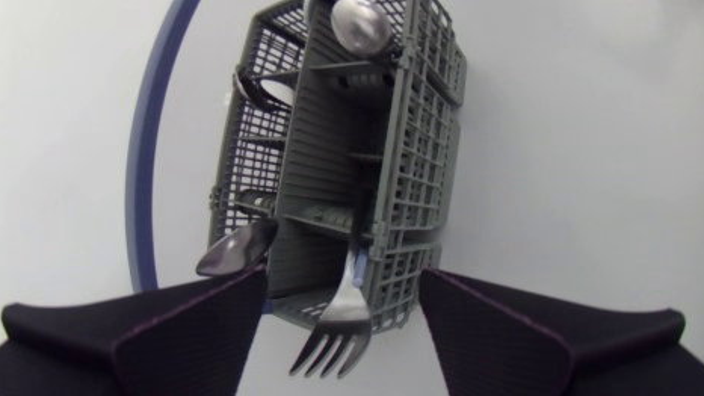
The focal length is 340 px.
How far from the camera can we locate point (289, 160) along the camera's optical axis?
0.215 meters

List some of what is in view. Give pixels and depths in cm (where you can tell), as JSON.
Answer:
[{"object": "spoon", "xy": [234, 251], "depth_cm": 16.3}, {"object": "grey cutlery basket", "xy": [381, 132]}, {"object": "fork", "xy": [333, 334]}]

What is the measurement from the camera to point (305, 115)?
0.221 meters

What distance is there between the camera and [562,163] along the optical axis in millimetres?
221

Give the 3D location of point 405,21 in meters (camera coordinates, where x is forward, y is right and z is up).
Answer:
(0.170, 0.030, 0.097)

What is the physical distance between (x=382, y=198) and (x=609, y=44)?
0.754ft

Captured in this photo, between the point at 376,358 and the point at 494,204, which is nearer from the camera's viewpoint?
the point at 494,204

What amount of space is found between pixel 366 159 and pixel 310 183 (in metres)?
0.054

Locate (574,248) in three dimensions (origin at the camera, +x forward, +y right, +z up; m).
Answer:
(0.212, 0.164, -0.037)

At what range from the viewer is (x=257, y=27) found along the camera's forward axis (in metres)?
0.255

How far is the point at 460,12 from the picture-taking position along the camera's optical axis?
0.273m

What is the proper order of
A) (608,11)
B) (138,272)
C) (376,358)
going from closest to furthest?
(138,272) → (608,11) → (376,358)

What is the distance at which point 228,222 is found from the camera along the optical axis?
0.273 meters

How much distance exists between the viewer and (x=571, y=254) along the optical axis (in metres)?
0.213

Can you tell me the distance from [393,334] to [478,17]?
0.296m

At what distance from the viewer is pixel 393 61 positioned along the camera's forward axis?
184mm

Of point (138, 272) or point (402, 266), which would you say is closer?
point (138, 272)

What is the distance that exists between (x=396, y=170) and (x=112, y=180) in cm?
62.1
